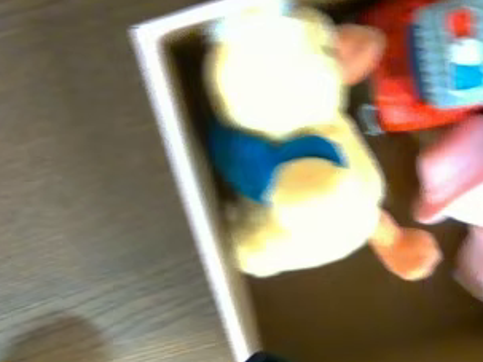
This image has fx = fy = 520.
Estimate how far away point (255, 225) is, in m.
0.220
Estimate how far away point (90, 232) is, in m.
0.279
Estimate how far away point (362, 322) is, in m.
0.300
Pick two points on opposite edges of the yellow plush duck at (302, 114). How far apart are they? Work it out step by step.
Real span ≈ 10.4 cm
Edges: (277, 7), (337, 258)
Apparent span = √((337 − 277)² + (258 − 7)²) = 258 px
